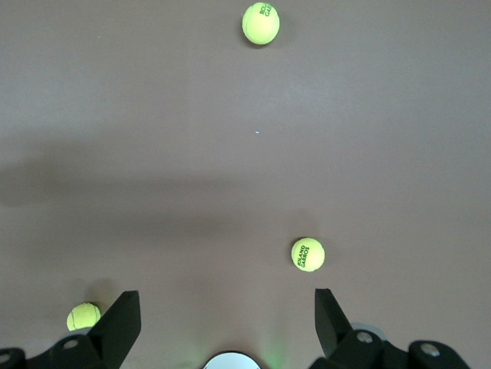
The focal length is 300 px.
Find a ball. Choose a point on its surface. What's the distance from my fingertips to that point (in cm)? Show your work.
Where the fingertips would meet: at (227, 294), depth ~ 16.4 cm
Ball: at (259, 19), depth ~ 51.9 cm
Forward = object depth - fingertip depth = 51.9 - 16.4 = 35.5 cm
Right of the fingertips ~ 3.3 cm
Down from the fingertips ~ -35.2 cm
Total distance = sqrt(forward**2 + right**2 + down**2) = sqrt(35.5**2 + 3.3**2 + (-35.2)**2) = 50.1 cm
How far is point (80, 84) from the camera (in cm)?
60.1
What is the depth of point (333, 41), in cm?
57.7
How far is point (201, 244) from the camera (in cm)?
66.2
